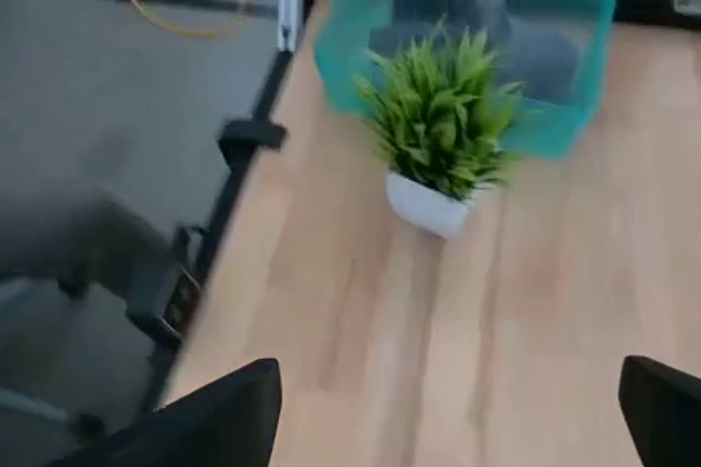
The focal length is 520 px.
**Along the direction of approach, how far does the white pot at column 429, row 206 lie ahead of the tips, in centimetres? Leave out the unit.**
30.4

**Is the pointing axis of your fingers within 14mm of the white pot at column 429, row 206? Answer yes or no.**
No.

